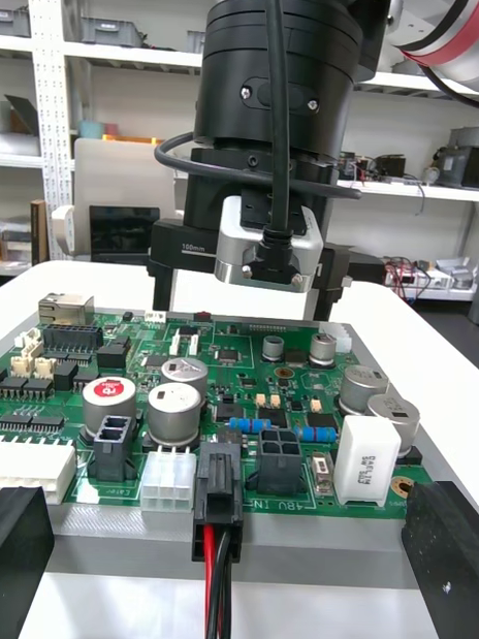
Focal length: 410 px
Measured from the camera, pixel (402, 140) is 274.3 centimeters away.
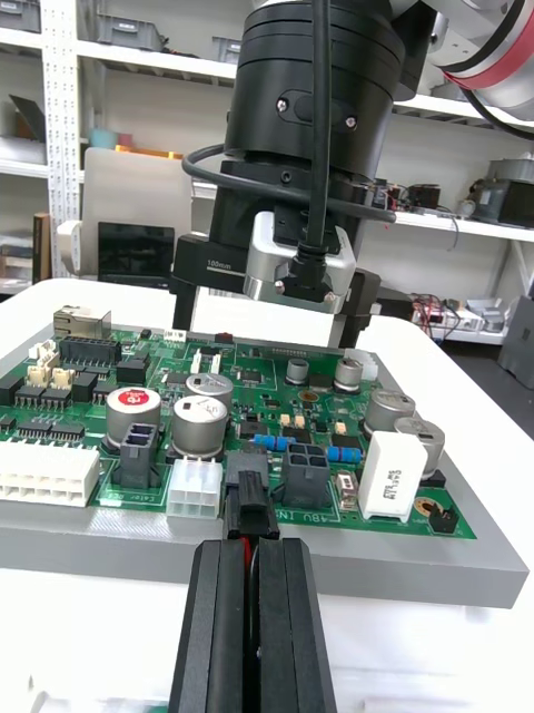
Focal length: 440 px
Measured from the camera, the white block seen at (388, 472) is 12.8 centimeters away.
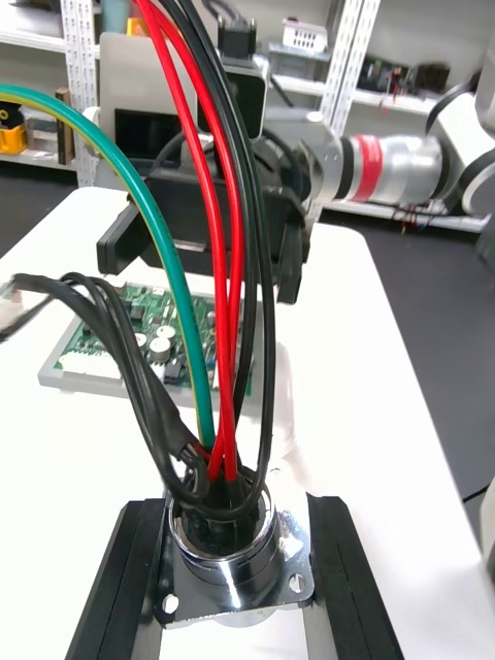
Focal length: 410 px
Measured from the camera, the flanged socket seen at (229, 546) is 9.1 centimeters away.
